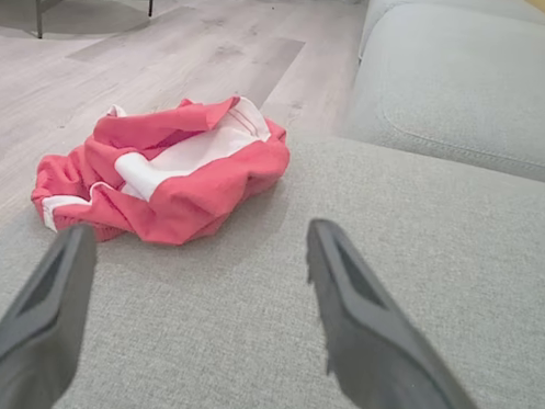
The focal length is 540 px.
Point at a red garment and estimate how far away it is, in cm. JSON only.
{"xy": [166, 167], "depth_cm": 35.7}
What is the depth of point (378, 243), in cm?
37.1
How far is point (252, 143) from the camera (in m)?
0.390
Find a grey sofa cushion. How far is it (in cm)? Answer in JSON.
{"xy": [487, 93], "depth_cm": 78.2}
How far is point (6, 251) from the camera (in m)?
0.357
